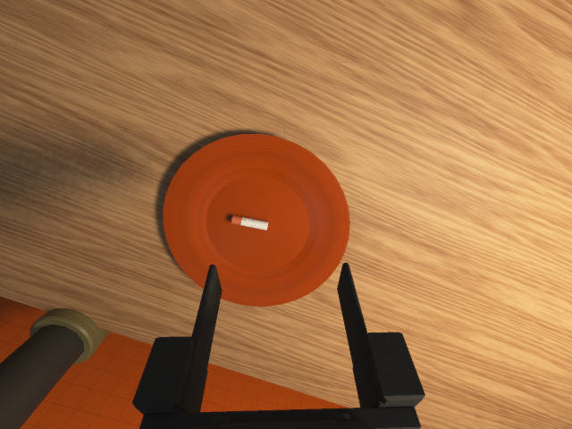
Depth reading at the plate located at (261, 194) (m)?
about 0.312 m
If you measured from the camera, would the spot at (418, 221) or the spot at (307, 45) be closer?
the spot at (307, 45)
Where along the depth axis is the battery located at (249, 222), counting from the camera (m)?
about 0.314 m
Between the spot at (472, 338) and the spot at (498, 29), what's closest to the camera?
the spot at (498, 29)
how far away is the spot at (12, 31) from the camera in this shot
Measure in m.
about 0.261 m
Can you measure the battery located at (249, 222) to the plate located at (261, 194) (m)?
about 0.037 m
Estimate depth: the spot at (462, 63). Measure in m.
about 0.266 m
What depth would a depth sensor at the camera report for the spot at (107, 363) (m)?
about 0.593 m
